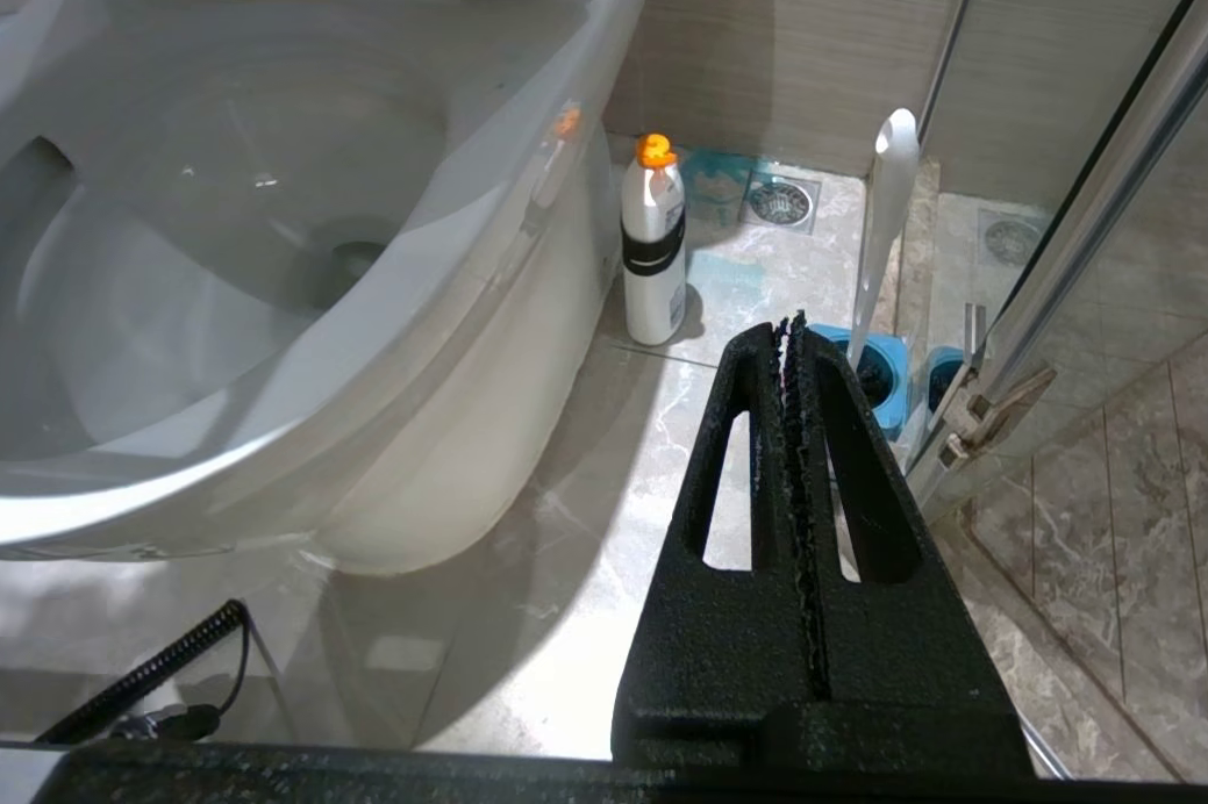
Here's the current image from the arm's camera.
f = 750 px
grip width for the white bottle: 58 millimetres
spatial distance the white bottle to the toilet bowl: 378 millimetres
